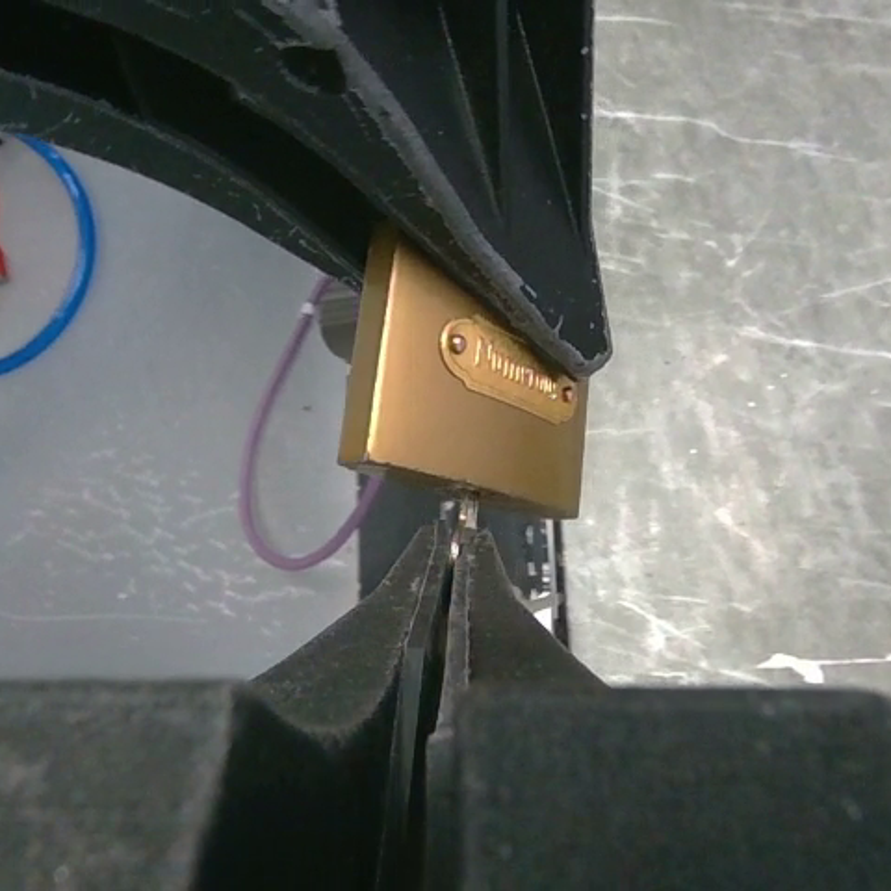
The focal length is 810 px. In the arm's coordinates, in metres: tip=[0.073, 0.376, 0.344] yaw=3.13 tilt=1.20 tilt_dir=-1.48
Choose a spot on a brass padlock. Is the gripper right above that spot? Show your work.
Brass padlock: at (463, 422)
Where the gripper would land: (622, 654)
Offset right in the picture ≈ 0.006 m (as if seen from straight overhead; perspective puts the point's pixel left of the landing spot)
Offset up in the picture ≈ 0.018 m
Picture right, in the arm's axes = (cos(yaw), sin(yaw)) = (cos(3.13), sin(3.13)) = (-1.000, 0.012)
Picture up, in the arm's axes = (-sin(yaw), cos(yaw)) = (-0.012, -1.000)
Move = offset right × picture right + offset up × picture up = 0.006 × (-1.000, 0.012) + 0.018 × (-0.012, -1.000) = (-0.006, -0.018) m
New position = tip + move = (0.073, 0.376) + (-0.006, -0.018) = (0.067, 0.358) m
Distance to move = √((-0.006)² + (-0.018)²) = 0.019 m
Lined up (within 0.02 m)? 0.019 < 0.02, so yes
